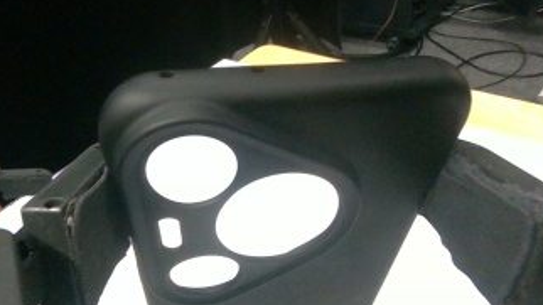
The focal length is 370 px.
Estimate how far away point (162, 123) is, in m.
0.068
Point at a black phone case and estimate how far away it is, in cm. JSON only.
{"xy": [284, 213], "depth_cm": 8.4}
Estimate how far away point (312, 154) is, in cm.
7.6
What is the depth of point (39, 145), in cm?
100.3
